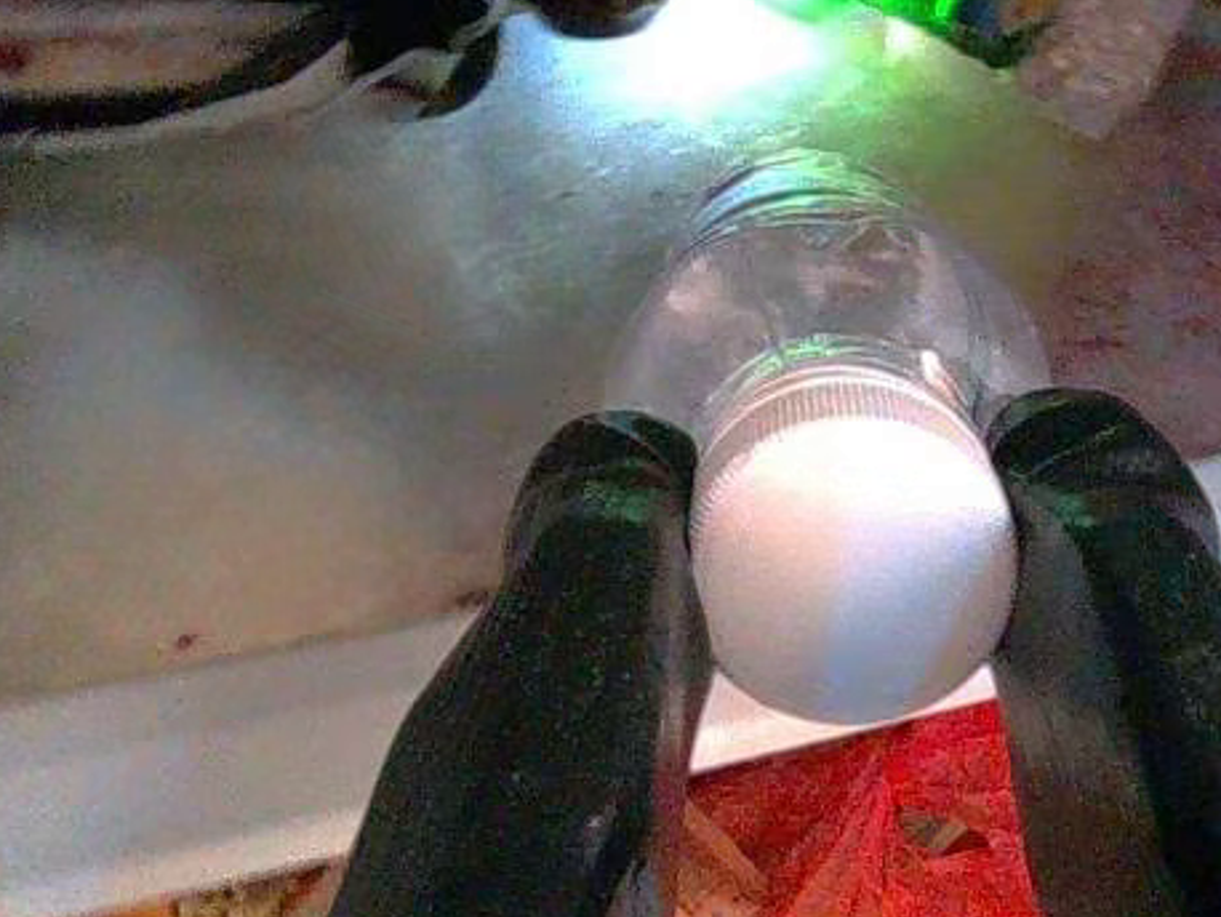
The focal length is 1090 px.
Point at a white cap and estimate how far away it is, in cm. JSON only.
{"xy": [851, 534], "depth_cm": 8.5}
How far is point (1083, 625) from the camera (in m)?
0.07
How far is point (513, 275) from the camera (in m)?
0.28
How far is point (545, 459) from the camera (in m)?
0.09
